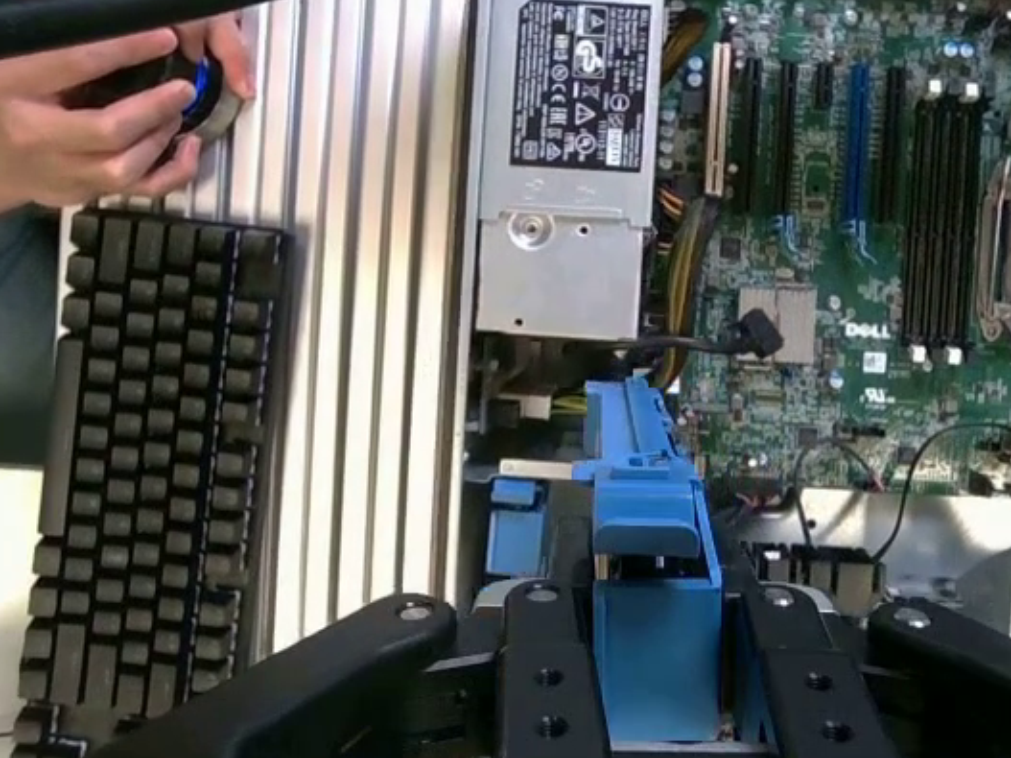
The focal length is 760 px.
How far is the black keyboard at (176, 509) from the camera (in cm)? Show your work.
Physical size ~ 12.1 cm
Endpoints: (42, 494), (250, 518)
Size in the image = sqrt((250 - 42)**2 + (518 - 494)**2) = 209 px
Distance from the camera = focal length * physical size / size in the image = 760 * 12.1 / 209 = 44.0 cm
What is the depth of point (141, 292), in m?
0.431
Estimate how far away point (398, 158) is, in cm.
46.3
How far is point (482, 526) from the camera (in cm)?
31.9
